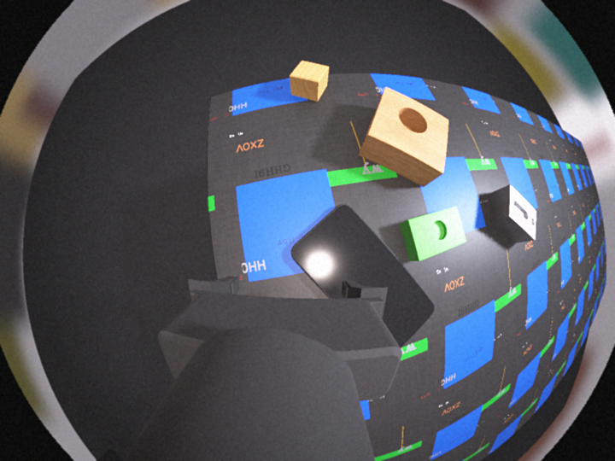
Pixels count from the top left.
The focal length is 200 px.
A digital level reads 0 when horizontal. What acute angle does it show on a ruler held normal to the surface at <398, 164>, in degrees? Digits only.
0
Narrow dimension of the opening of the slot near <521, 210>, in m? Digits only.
0.013
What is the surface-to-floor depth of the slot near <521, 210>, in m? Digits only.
0.007
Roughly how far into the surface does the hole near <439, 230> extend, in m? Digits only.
0.006
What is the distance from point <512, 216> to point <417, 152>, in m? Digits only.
0.165
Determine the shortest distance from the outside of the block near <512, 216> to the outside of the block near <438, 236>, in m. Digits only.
0.080
